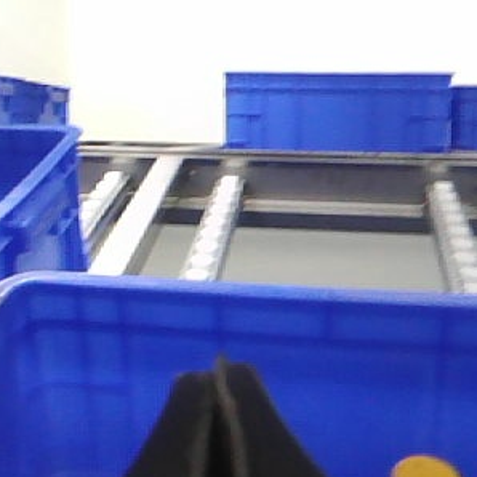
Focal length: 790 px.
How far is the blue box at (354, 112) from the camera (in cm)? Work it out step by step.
Physical span ≈ 41.8 cm
Edge pixels: (226, 112), (450, 112)
Span in pixels = 450 - 226 = 224 px
Depth = focal length * physical span / span in pixels = 790 * 41.8 / 224 = 147.4 cm
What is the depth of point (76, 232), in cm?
81.5
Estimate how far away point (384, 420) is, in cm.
51.1
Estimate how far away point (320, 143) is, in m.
1.500
